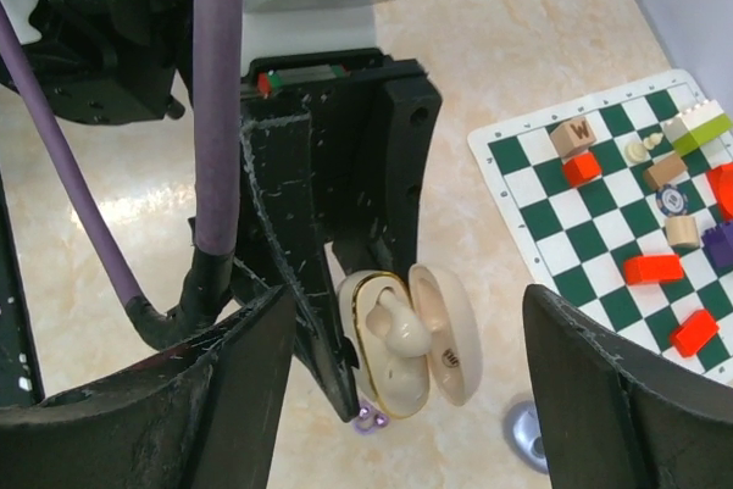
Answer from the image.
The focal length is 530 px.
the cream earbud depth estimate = 17.7cm
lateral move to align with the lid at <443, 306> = right 1.1cm
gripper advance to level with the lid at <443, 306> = 1.4cm
